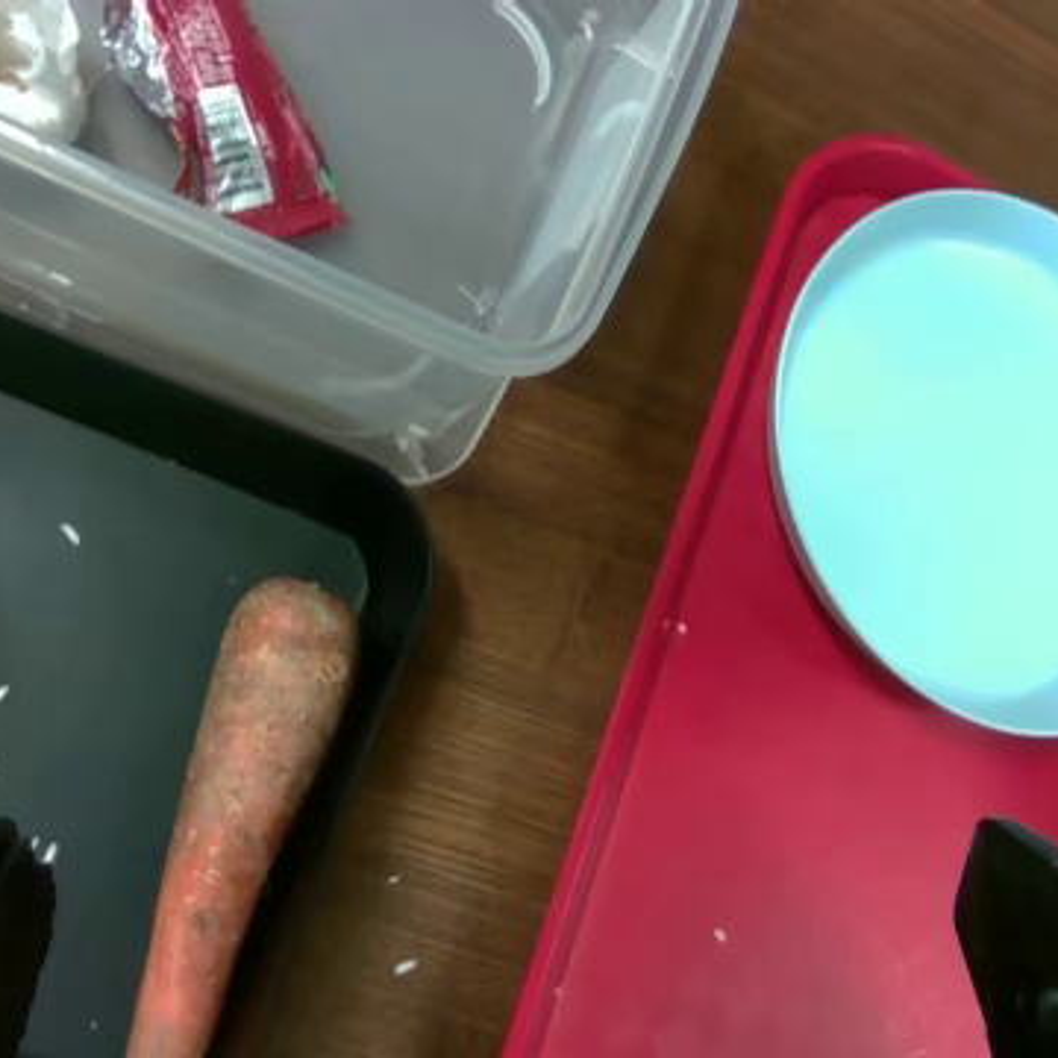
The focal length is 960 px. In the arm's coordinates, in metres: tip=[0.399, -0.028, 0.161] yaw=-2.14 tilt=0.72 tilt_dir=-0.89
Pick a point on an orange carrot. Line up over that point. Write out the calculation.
Orange carrot: at (239, 780)
Spot straight below the gripper: (329, 791)
Offset right in the image ~ -0.022 m
Offset up in the image ~ 0.003 m
Image right, in the arm's axes = (cos(yaw), sin(yaw)) = (cos(-2.14), sin(-2.14)) = (-0.539, -0.842)
Image up, in the arm's axes = (-sin(yaw), cos(yaw)) = (0.842, -0.539)
Move = offset right * image right + offset up * image up = -0.022 * (-0.539, -0.842) + 0.003 * (0.842, -0.539) = (0.014, 0.017) m
New position = tip + move = (0.399, -0.028) + (0.014, 0.017) = (0.413, -0.011) m
Length of the move = sqrt(0.014**2 + 0.017**2) = 0.022 m
Lined up already (within 0.02 m)? 0.022 >= 0.02, so no
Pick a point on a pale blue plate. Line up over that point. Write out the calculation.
Pale blue plate: at (1006, 456)
Spot straight below the gripper: (329, 791)
Offset right in the image ~ 0.236 m
Offset up in the image ~ 0.114 m
Image right, in the arm's axes = (cos(yaw), sin(yaw)) = (cos(-2.14), sin(-2.14)) = (-0.539, -0.842)
Image up, in the arm's axes = (-sin(yaw), cos(yaw)) = (0.842, -0.539)
Move = offset right * image right + offset up * image up = 0.236 * (-0.539, -0.842) + 0.114 * (0.842, -0.539) = (-0.031, -0.260) m
New position = tip + move = (0.399, -0.028) + (-0.031, -0.260) = (0.368, -0.288) m
Length of the move = sqrt((-0.031)**2 + (-0.260)**2) = 0.262 m
Lined up already (within 0.02 m)? 0.262 >= 0.02, so no
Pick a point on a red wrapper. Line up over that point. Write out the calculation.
Red wrapper: at (224, 119)
Spot straight below the gripper: (329, 791)
Offset right in the image ~ -0.039 m
Offset up in the image ~ 0.183 m
Image right, in the arm's axes = (cos(yaw), sin(yaw)) = (cos(-2.14), sin(-2.14)) = (-0.539, -0.842)
Image up, in the arm's axes = (-sin(yaw), cos(yaw)) = (0.842, -0.539)
Move = offset right * image right + offset up * image up = -0.039 * (-0.539, -0.842) + 0.183 * (0.842, -0.539) = (0.175, -0.066) m
New position = tip + move = (0.399, -0.028) + (0.175, -0.066) = (0.574, -0.094) m
Length of the move = sqrt(0.175**2 + (-0.066)**2) = 0.187 m
Lined up already (within 0.02 m)? 0.187 >= 0.02, so no
